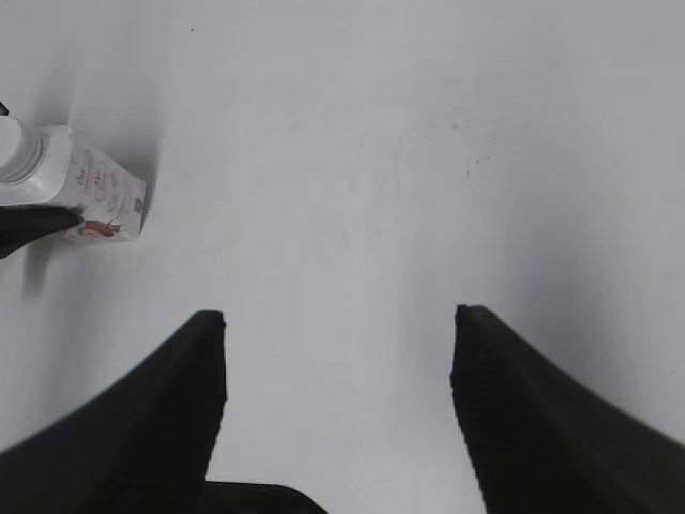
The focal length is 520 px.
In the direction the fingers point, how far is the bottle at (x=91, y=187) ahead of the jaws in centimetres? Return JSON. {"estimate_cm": 24.8}
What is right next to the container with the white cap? A black, finger-like part is right next to the white-capped container.
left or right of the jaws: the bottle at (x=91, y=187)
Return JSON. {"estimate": "left"}
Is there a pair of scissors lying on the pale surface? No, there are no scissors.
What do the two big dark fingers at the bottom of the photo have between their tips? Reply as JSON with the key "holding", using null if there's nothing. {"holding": null}
